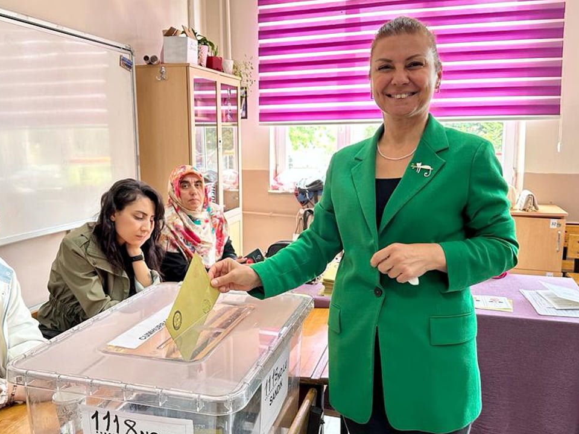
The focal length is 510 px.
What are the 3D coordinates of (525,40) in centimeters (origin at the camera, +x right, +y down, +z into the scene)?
(179, -134, 389)

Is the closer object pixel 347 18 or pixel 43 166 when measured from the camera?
pixel 43 166

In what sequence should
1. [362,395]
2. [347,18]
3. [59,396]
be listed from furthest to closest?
1. [347,18]
2. [362,395]
3. [59,396]

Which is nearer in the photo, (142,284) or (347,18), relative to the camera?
(142,284)

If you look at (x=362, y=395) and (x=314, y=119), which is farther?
(x=314, y=119)

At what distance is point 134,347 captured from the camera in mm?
908

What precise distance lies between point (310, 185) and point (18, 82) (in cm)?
162

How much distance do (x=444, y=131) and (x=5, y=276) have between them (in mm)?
1259

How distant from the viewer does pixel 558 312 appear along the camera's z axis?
197cm

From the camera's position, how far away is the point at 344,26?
13.9 ft

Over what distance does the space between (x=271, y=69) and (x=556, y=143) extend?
239cm

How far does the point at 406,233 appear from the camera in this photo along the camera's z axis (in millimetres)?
986

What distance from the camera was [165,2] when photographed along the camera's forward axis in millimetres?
3808

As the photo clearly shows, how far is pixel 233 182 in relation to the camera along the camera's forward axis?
426cm

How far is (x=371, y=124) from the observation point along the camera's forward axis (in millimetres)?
4412

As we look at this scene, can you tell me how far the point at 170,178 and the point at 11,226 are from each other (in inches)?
30.6

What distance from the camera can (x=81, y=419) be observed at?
31.6 inches

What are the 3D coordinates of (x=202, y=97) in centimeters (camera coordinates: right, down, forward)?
(-60, -83, 351)

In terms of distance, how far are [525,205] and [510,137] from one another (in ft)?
2.41

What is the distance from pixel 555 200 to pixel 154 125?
10.0 ft

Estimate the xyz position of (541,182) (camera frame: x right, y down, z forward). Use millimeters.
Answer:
(1964, -270, 3995)

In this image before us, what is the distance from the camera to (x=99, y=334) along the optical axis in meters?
0.99

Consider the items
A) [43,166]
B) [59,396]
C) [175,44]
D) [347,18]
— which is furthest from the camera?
[347,18]
